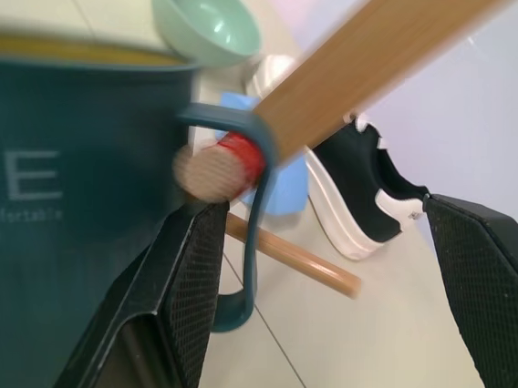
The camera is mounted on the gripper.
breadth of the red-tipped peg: 1.5 centimeters.
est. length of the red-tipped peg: 2.2 centimeters.
